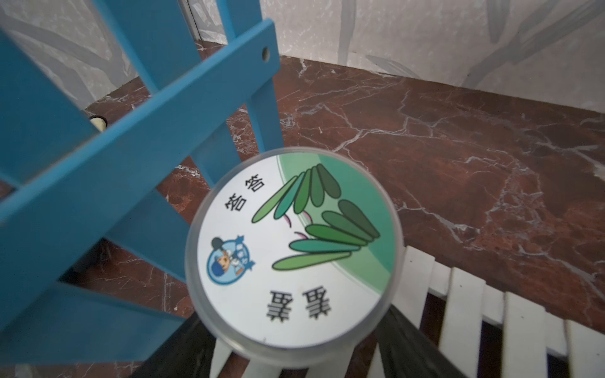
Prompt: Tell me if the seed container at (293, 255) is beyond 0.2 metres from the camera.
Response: no

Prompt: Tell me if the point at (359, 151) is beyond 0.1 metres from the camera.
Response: yes

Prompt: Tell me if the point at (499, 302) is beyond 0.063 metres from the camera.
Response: yes

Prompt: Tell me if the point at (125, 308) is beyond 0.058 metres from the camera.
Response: yes

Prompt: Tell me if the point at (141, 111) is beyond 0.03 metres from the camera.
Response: yes

